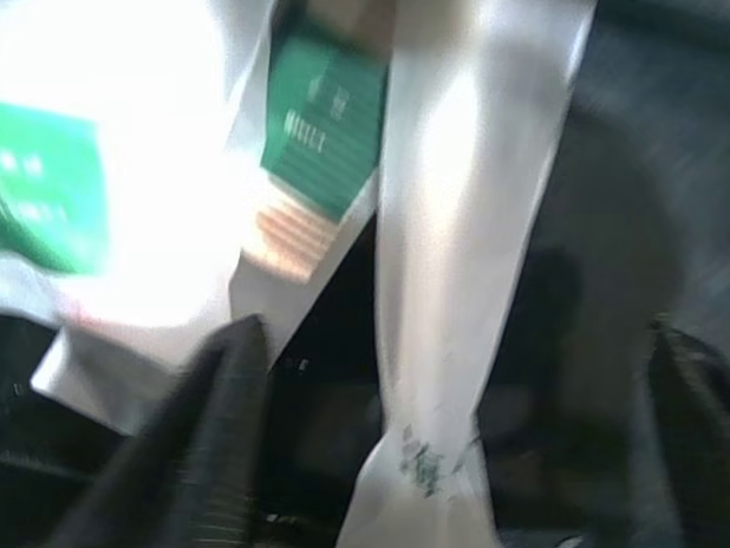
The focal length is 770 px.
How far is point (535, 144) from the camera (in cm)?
14.1
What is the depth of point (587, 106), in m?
0.15
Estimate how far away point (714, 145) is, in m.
0.15
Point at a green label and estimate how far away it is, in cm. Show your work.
Position in the image: (14, 183)
Edges: (2, 251), (22, 108)
Apparent span = sqrt((22 - 2)^2 + (251 - 108)^2) = 144 px
Real span: about 2.3 cm
Depth = focal length * real span / apparent span = 770 * 2.3 / 144 = 12.3 cm
